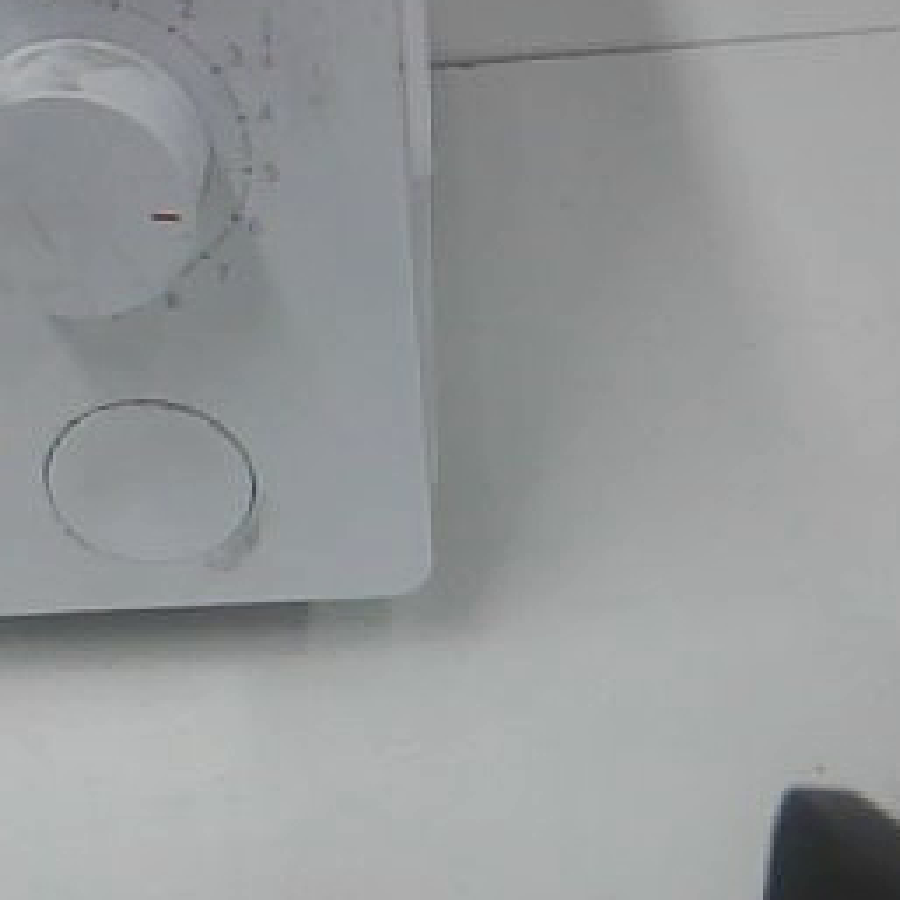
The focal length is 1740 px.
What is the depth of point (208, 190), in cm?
26.0
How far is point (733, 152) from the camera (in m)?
0.445
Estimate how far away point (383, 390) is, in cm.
28.2
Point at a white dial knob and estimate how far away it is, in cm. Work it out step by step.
Pixel: (82, 145)
Opposite edges: (80, 40), (80, 316)
Span in pixels = 316 - 40 = 276 px
Actual span ≈ 3.9 cm
Depth = focal length * actual span / span in pixels = 1740 * 3.9 / 276 = 24.6 cm
